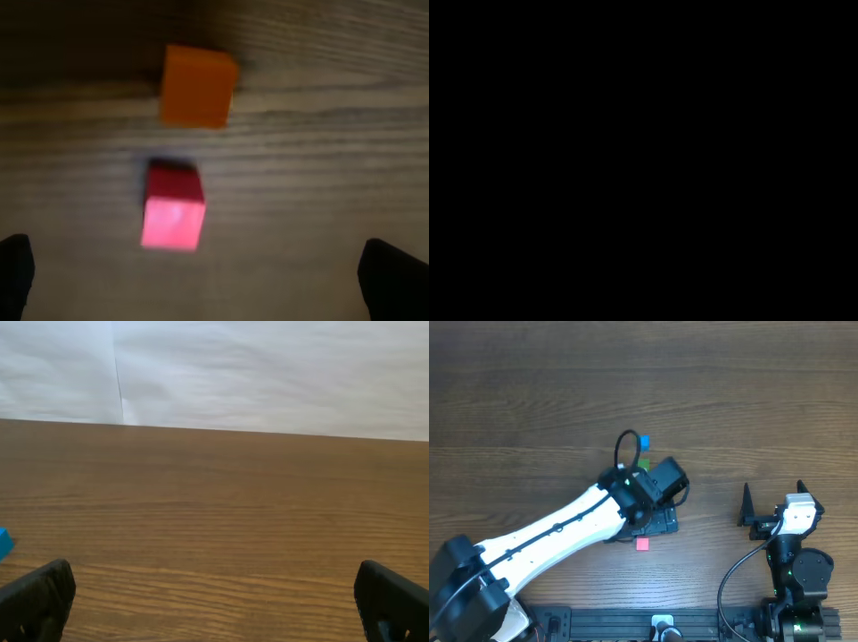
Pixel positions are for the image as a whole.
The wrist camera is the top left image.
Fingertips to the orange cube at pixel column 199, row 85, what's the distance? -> 59 millimetres.
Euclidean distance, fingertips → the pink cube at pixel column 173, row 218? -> 49 millimetres.
